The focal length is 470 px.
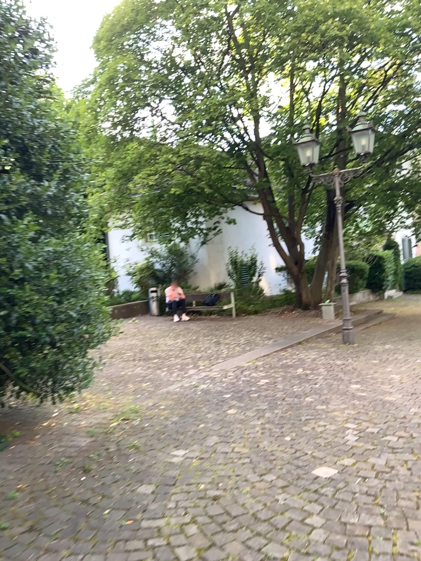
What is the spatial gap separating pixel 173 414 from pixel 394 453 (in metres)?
2.03

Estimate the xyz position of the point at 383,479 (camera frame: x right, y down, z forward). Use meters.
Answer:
(1.04, 1.22, 2.80)

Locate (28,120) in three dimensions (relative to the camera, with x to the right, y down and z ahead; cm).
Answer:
(-126, -107, 326)

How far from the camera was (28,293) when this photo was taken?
10.5ft

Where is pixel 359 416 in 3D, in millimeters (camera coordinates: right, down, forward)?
(1278, 1210, 4000)

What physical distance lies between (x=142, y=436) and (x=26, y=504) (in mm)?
1200

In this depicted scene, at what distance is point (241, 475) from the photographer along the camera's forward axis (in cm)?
297

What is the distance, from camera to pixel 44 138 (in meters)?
3.37

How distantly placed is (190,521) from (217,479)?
1.67ft

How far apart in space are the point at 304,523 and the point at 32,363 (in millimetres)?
2120

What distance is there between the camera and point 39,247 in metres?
3.22

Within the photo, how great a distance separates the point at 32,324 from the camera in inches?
136

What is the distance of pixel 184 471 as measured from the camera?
3.09 meters

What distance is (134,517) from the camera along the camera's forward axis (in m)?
2.52

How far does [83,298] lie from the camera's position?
144 inches

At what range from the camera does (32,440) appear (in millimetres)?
3783
